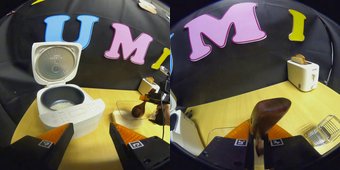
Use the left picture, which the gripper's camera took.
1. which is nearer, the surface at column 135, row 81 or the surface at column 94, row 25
surface at column 94, row 25
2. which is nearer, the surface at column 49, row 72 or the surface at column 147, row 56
surface at column 49, row 72
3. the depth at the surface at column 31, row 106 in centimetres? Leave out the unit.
45.9
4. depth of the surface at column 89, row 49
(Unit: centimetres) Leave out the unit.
49.1
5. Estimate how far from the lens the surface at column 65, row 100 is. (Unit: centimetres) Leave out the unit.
48.3
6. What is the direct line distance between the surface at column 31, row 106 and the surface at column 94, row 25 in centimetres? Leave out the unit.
69.0
